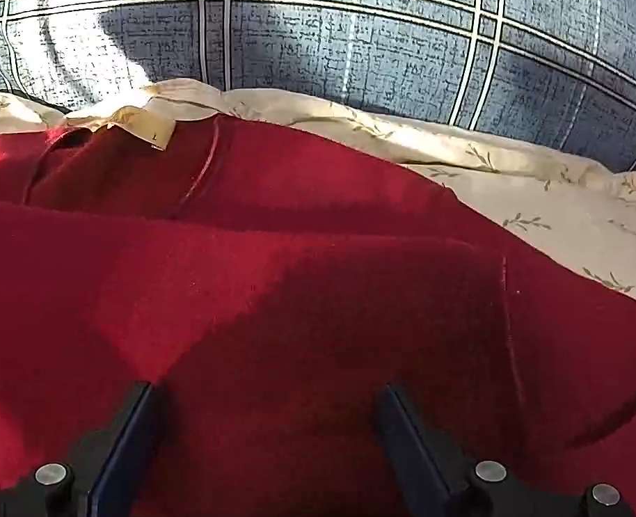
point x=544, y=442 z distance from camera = 11 centimetres
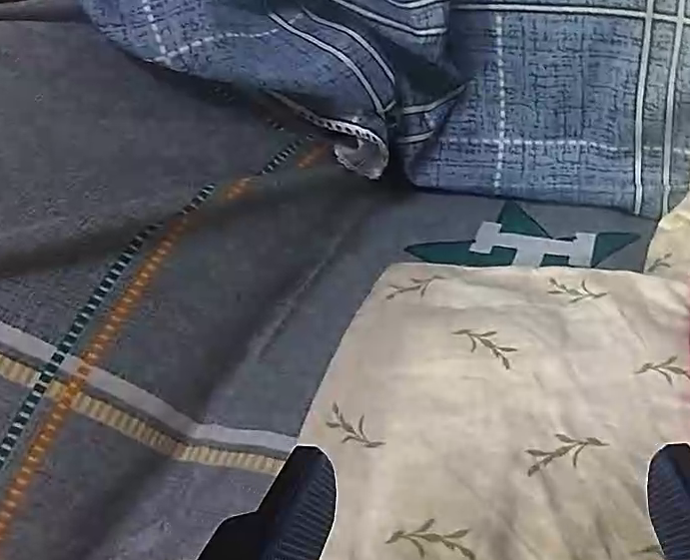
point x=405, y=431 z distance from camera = 20 centimetres
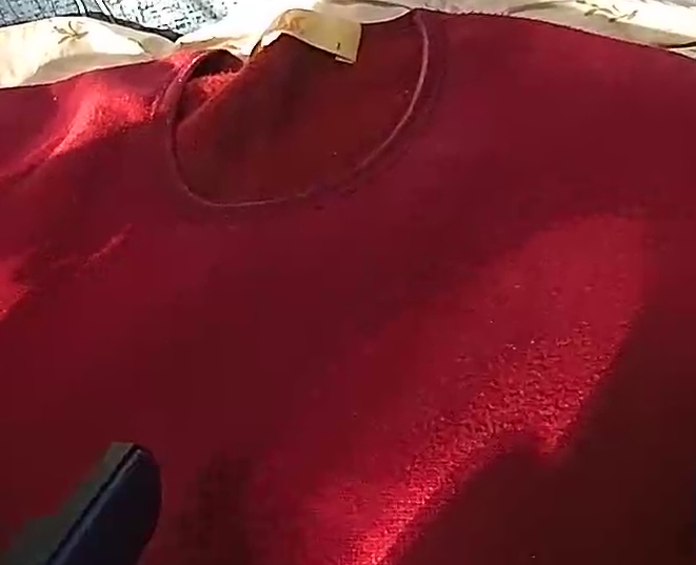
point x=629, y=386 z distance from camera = 13 centimetres
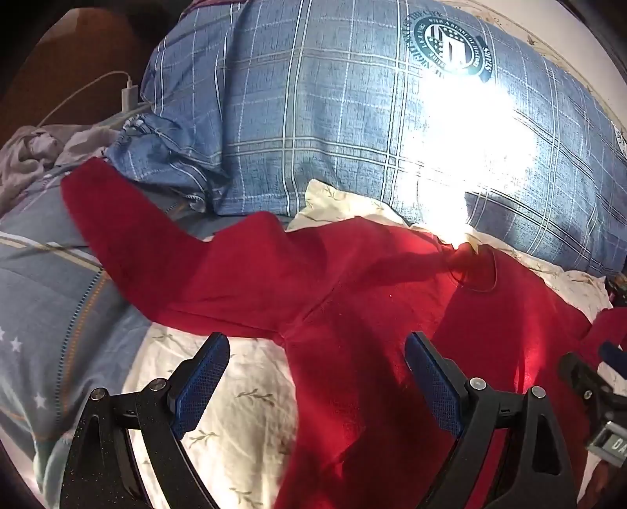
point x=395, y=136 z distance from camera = 34 centimetres
